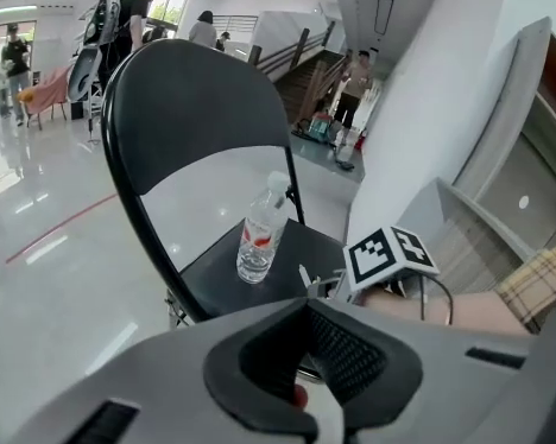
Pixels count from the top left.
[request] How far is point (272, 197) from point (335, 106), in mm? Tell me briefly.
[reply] The distance from point (272, 197) to point (335, 106) is 3629 mm.
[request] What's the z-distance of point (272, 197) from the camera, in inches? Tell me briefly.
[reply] From where the picture was taken, point (272, 197) is about 10.5 in away.
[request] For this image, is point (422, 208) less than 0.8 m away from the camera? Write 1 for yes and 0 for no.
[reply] 1
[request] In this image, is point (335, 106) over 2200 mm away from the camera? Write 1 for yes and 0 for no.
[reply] 1
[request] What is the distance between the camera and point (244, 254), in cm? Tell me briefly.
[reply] From where the picture was taken, point (244, 254) is about 32.6 cm away.
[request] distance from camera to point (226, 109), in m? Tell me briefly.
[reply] The distance from the camera to point (226, 109) is 0.280 m.
